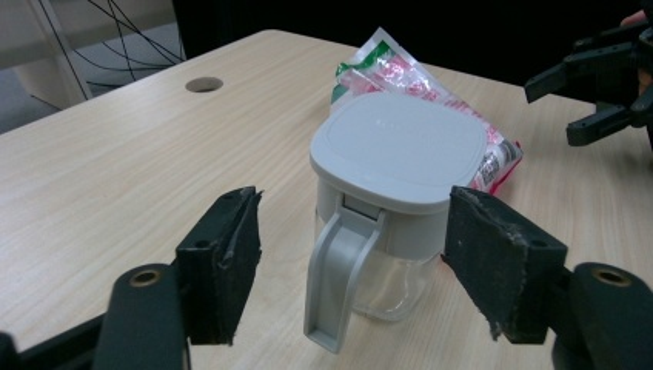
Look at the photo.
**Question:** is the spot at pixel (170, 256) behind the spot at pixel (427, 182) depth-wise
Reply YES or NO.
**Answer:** YES

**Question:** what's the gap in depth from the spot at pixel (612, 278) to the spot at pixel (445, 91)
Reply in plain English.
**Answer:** Something like 0.267 m.

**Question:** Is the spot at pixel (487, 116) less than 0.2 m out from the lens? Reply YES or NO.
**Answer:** NO

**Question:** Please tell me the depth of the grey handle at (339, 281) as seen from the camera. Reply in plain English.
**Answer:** Roughly 0.140 m.

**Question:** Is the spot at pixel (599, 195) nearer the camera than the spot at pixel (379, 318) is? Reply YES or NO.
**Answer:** NO

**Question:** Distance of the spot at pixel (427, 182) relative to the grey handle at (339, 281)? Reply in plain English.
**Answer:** About 0.054 m apart.

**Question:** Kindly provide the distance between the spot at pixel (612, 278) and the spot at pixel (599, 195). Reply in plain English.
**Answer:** roughly 0.319 m

